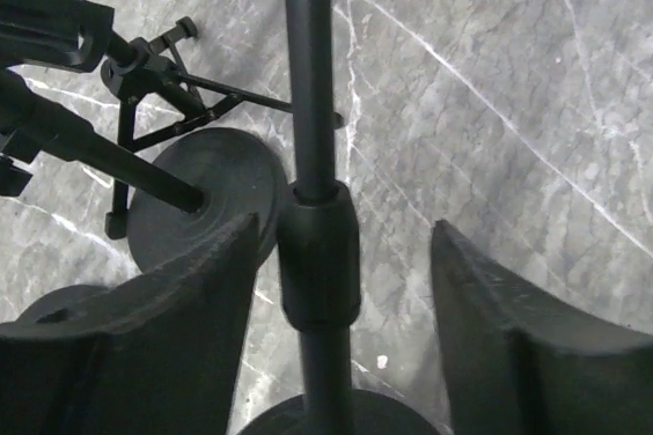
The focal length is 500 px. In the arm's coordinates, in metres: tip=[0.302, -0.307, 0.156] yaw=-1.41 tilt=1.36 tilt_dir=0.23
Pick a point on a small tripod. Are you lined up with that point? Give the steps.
Small tripod: pixel (14, 17)
Where the gripper would land if lowered vertically: (345, 227)
Offset right in the picture ≈ -0.098 m
Offset up in the picture ≈ 0.065 m
Picture right, in the arm's axes = (cos(yaw), sin(yaw)) = (cos(-1.41), sin(-1.41)) = (0.160, -0.987)
Picture up, in the arm's axes = (-sin(yaw), cos(yaw)) = (0.987, 0.160)
Move = offset right × picture right + offset up × picture up = -0.098 × (0.160, -0.987) + 0.065 × (0.987, 0.160) = (0.048, 0.107) m
New position = tip + move = (0.302, -0.307) + (0.048, 0.107) = (0.350, -0.200) m
Distance to move = √(0.048² + 0.107²) = 0.117 m
Lined up (within 0.02 m)? 0.117 ≥ 0.02, so no
